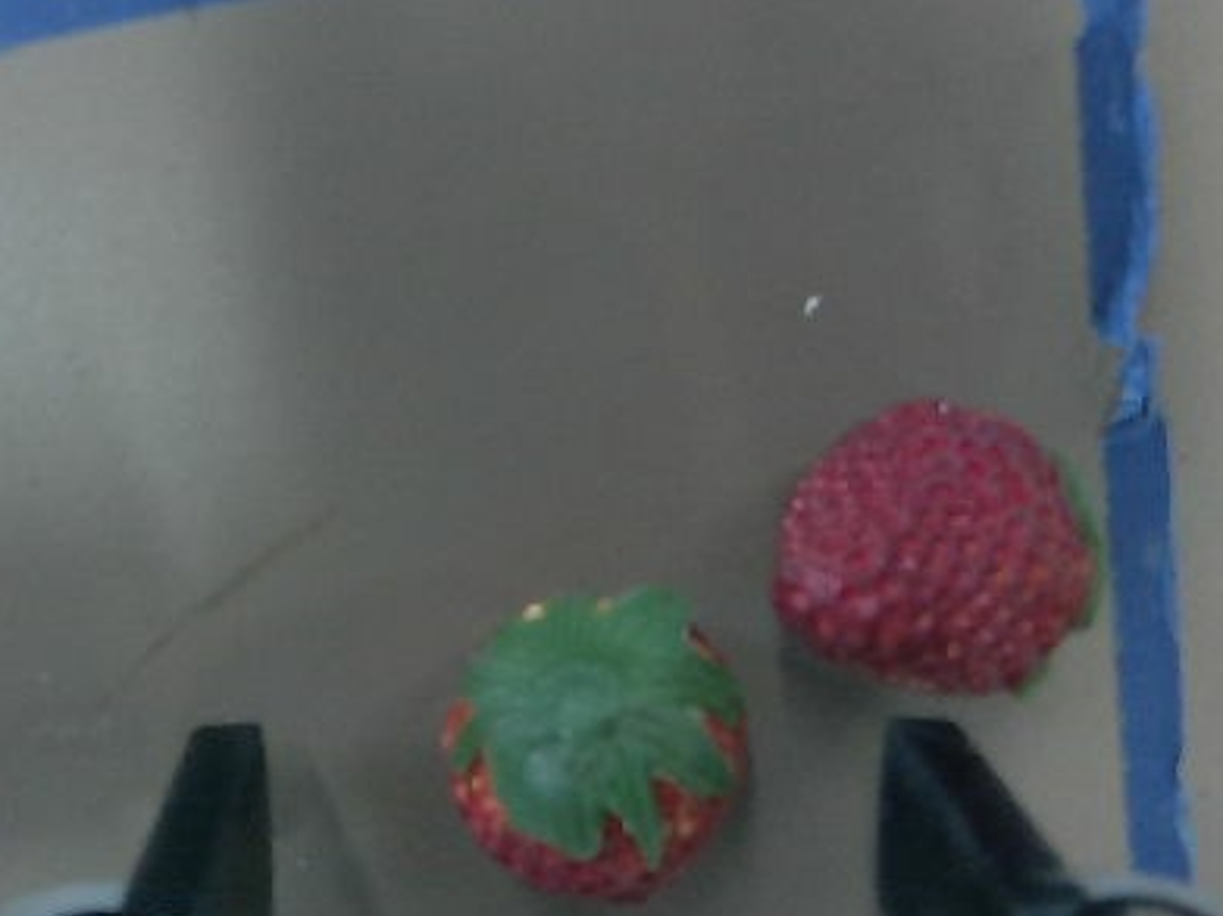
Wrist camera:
[request] Before I do anything, I need to know how wide the strawberry at 595,726 is. Give it in mm. No need to be exact. Don't use digits.
[reply] Thirty millimetres
[request] How far off is the strawberry at 595,726 from whoever took this picture (mm)? No need to be exact. Don't use digits.
[reply] One hundred thirty-seven millimetres
